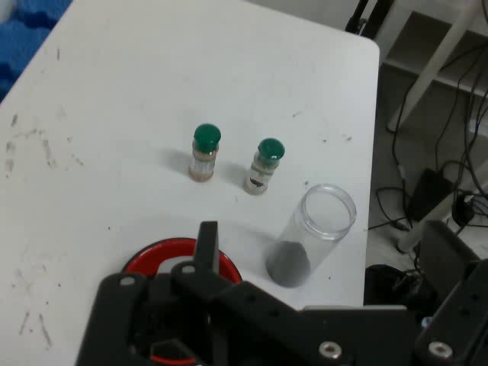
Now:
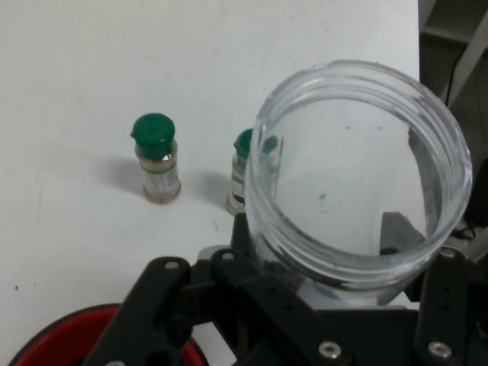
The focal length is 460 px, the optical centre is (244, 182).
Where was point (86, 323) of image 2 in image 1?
[167, 248]
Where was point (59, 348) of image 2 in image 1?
[150, 262]
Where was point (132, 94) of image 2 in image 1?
[177, 105]
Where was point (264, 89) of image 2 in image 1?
[268, 108]
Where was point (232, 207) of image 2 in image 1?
[248, 187]
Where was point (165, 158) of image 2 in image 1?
[211, 153]
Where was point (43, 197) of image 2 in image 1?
[122, 172]
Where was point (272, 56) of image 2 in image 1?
[274, 85]
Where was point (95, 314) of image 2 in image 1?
[173, 242]
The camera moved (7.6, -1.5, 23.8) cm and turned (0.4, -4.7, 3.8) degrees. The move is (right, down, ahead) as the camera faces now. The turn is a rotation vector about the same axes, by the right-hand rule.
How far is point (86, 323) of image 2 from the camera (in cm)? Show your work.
In image 1: (167, 248)
Lens distortion: small
Without the rotation = (167, 248) rotated by (-0.4, 4.7, -3.8) degrees = (210, 254)
Parallax in x = 210 − 86 = 124 px
Pixels from centre = 210 − 244 = -34 px
Depth = (focal length × move right − pixels from centre × move ahead) ÷ parallax = (460 × 7.6 − (-34) × 23.8) ÷ 124 = (3496 − (-809.2)) ÷ 124 = 4305.2 ÷ 124 = 34.7 cm
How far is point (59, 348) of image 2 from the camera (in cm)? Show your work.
In image 1: (150, 262)
Lens distortion: small
Without the rotation = (150, 262) rotated by (-0.4, 4.7, -3.8) degrees = (194, 269)
Parallax in x = 194 − 59 = 135 px
Pixels from centre = 194 − 244 = -50 px
Depth = (focal length × move right − pixels from centre × move ahead) ÷ parallax = (460 × 7.6 − (-50) × 23.8) ÷ 135 = (3496 − (-1190)) ÷ 135 = 4686 ÷ 135 = 34.7 cm
